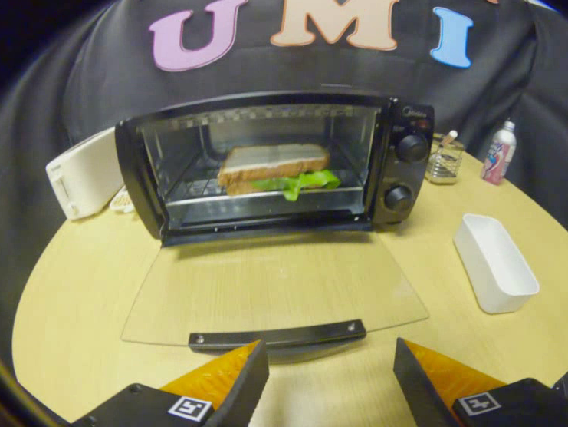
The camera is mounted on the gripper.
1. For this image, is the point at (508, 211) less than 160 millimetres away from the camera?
no
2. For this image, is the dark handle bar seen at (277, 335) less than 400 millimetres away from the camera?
yes
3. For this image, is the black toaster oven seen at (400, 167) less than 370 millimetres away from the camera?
yes
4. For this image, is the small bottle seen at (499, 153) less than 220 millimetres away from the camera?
no
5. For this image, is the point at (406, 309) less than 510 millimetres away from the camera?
yes
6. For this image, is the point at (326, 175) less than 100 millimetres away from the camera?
no
